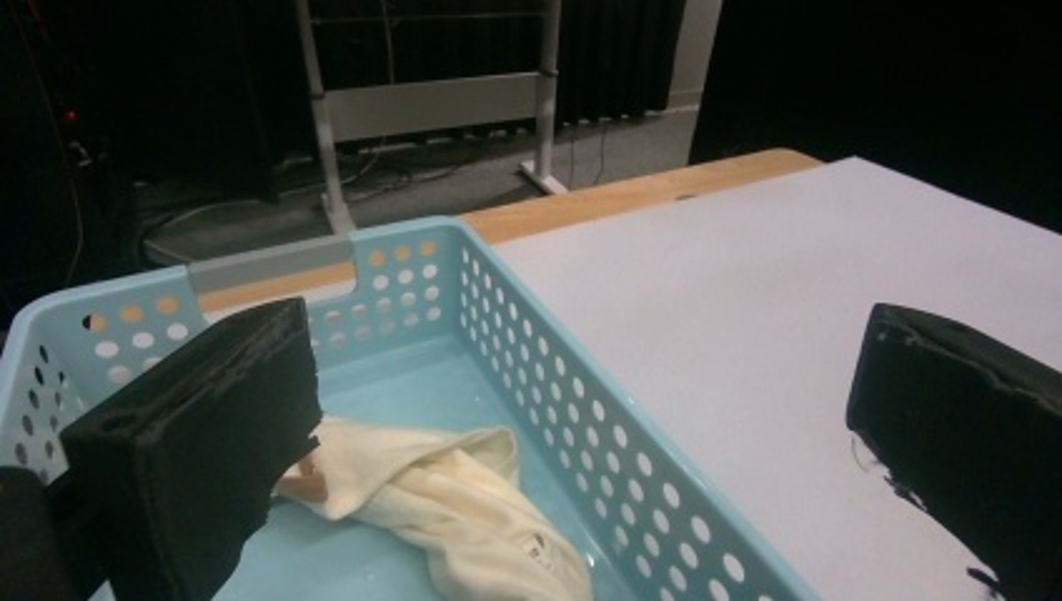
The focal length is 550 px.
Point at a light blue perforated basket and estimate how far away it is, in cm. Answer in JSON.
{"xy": [444, 351], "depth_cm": 35.0}
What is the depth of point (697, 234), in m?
0.497
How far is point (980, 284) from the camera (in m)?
0.449
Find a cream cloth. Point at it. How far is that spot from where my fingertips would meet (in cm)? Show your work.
Where the fingertips would meet: pixel (577, 337), depth ~ 11.4 cm
Cream cloth: pixel (422, 482), depth ~ 24.0 cm
Forward = object depth - fingertip depth = 24.0 - 11.4 = 12.6 cm
Right of the fingertips ~ -5.8 cm
Down from the fingertips ~ 7.3 cm
Distance = sqrt(forward**2 + right**2 + down**2) = sqrt(12.6**2 + (-5.8)**2 + 7.3**2) = 15.7 cm
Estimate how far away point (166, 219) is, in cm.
177.7
